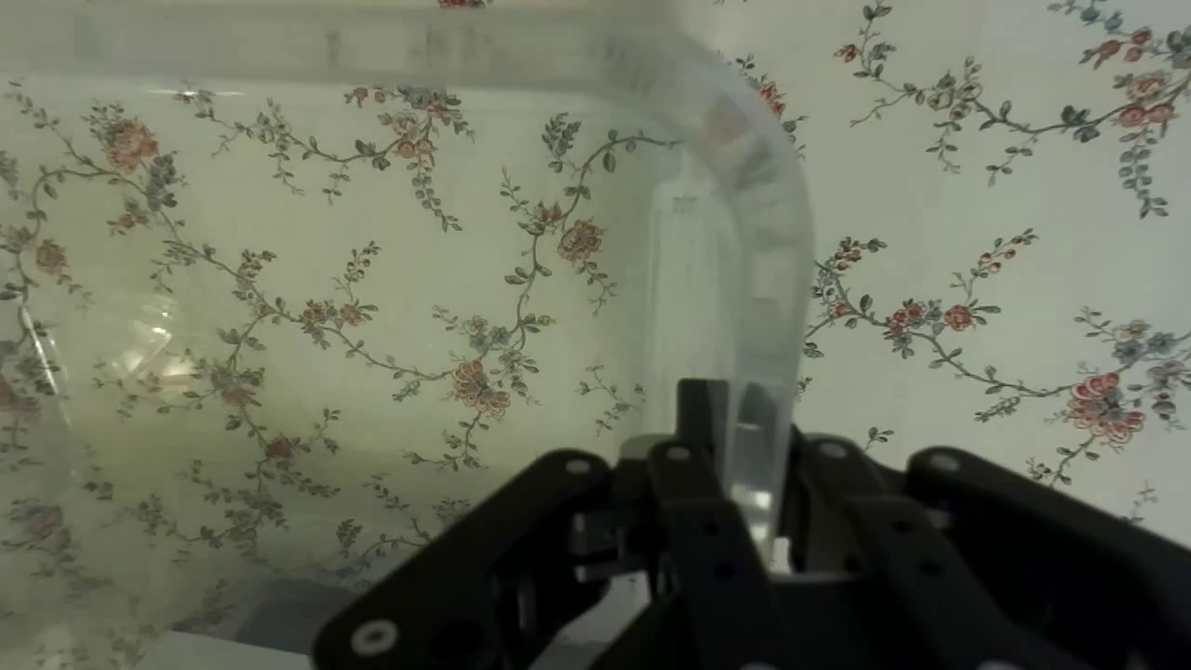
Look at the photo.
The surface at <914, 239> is 0 mm above the work surface.
